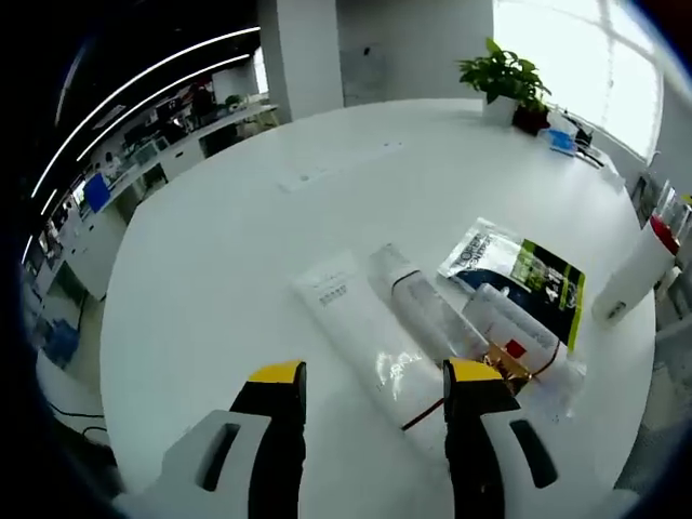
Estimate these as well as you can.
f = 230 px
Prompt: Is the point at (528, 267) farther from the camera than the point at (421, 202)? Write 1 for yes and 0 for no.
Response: 0

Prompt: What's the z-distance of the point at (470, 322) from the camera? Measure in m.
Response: 0.149 m, roughly.

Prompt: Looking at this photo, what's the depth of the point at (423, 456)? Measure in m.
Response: 0.109 m or so.

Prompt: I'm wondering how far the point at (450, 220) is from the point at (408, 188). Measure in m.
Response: About 0.086 m apart.

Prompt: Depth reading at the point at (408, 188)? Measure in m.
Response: Roughly 0.310 m from the viewpoint.

